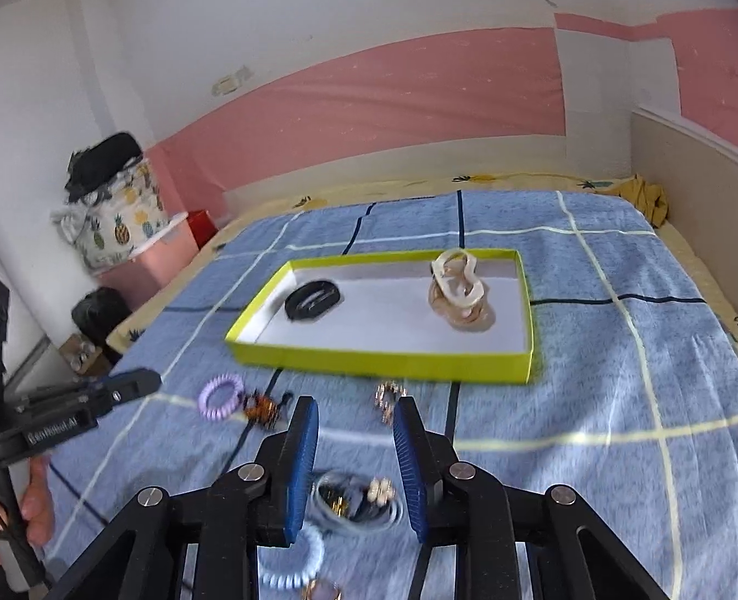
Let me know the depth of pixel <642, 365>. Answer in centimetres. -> 20.9cm
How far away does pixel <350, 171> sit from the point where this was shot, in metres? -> 1.477m
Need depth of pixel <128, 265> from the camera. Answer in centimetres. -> 122.8cm
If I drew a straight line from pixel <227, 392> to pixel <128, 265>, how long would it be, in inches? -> 52.9in
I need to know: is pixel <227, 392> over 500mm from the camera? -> nope
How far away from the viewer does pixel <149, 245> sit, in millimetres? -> 1237mm
